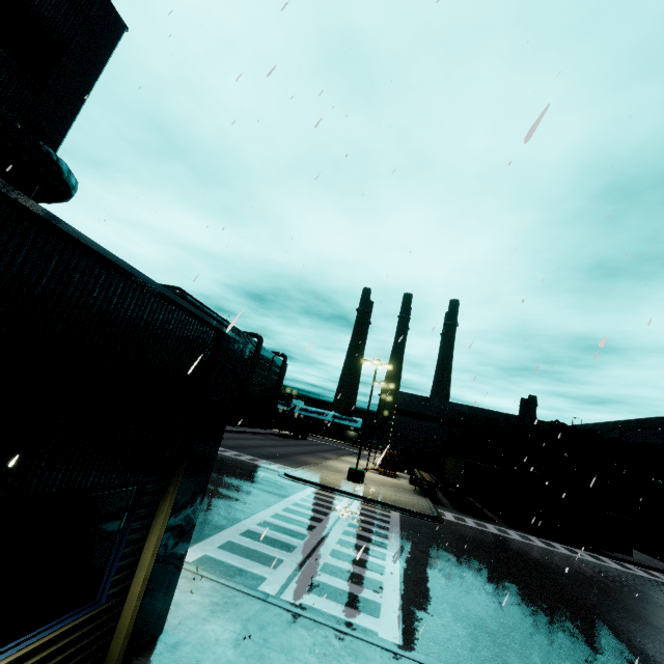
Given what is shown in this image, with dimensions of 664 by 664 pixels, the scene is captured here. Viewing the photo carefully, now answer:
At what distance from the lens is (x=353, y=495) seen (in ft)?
70.9

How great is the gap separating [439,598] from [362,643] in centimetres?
476

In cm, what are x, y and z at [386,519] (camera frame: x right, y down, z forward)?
(297, 1021, 1809)

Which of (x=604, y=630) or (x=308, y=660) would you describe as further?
(x=604, y=630)

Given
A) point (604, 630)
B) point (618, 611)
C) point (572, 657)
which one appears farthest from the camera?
point (618, 611)

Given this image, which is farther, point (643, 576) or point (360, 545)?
point (643, 576)

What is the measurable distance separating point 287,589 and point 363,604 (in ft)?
6.52

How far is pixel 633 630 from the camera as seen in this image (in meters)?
11.0

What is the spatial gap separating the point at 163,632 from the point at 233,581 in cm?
221

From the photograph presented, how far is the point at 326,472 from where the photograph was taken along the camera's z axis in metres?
28.2

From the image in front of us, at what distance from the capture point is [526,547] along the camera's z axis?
19.6 metres

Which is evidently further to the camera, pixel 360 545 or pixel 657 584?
pixel 657 584

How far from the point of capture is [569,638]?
934 cm

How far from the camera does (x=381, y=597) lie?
909 centimetres

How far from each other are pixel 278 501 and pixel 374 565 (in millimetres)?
6578

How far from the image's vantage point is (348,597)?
864 centimetres

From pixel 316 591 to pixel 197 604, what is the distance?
3.38m

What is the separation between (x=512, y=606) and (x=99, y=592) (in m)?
12.0

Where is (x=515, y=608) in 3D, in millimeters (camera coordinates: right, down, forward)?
(5783, 8732, 10484)

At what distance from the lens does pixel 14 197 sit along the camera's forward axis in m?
2.55

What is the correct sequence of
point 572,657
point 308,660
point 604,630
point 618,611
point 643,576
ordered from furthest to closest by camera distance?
point 643,576 > point 618,611 > point 604,630 > point 572,657 > point 308,660

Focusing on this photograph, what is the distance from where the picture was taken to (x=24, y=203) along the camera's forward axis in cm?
262

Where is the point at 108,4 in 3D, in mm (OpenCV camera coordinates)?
(-7171, -10499, 10648)
